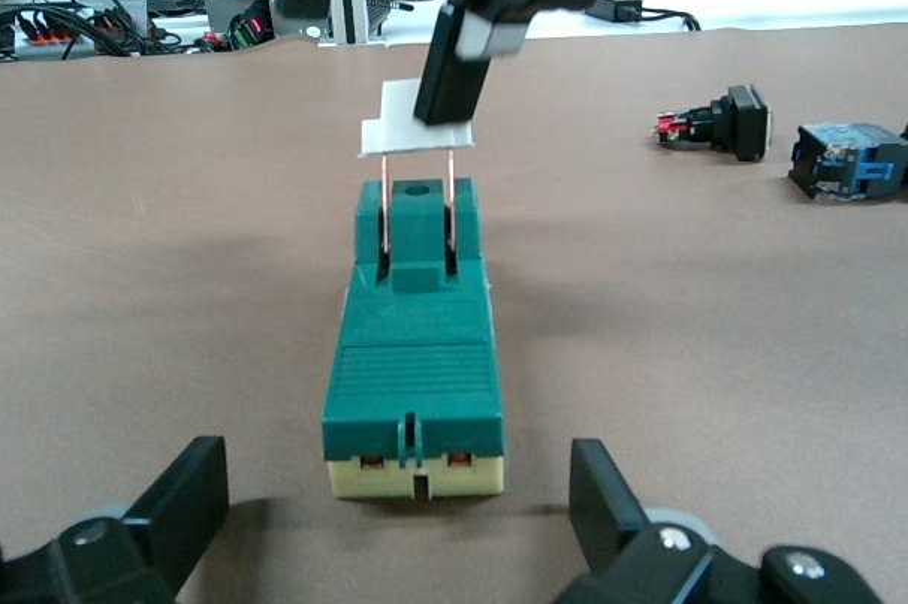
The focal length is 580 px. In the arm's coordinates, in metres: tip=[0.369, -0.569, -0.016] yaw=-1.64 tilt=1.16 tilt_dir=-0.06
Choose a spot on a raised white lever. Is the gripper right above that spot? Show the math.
Raised white lever: pixel (418, 124)
Where the gripper would land: (397, 470)
Offset right in the image ≈ 0.008 m
Offset up in the image ≈ 0.082 m
Image right, in the arm's axes = (cos(yaw), sin(yaw)) = (cos(-1.64), sin(-1.64)) = (-0.069, -0.998)
Image up, in the arm's axes = (-sin(yaw), cos(yaw)) = (0.998, -0.069)
Move = offset right × image right + offset up × image up = 0.008 × (-0.069, -0.998) + 0.082 × (0.998, -0.069) = (0.081, -0.014) m
New position = tip + move = (0.369, -0.569) + (0.081, -0.014) = (0.450, -0.583) m
Distance to move = √(0.081² + (-0.014)²) = 0.082 m
Lined up (within 0.02 m)? 0.082 ≥ 0.02, so no
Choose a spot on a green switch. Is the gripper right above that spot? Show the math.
Green switch: pixel (416, 365)
Where the gripper would land: (397, 470)
Offset right in the image ≈ 0.007 m
Offset up in the image ≈ 0.002 m
Image right, in the arm's axes = (cos(yaw), sin(yaw)) = (cos(-1.64), sin(-1.64)) = (-0.069, -0.998)
Image up, in the arm's axes = (-sin(yaw), cos(yaw)) = (0.998, -0.069)
Move = offset right × image right + offset up × image up = 0.007 × (-0.069, -0.998) + 0.002 × (0.998, -0.069) = (0.002, -0.007) m
New position = tip + move = (0.369, -0.569) + (0.002, -0.007) = (0.371, -0.576) m
Distance to move = √(0.002² + (-0.007)²) = 0.007 m
Lined up (within 0.02 m)? 0.007 < 0.02, so yes
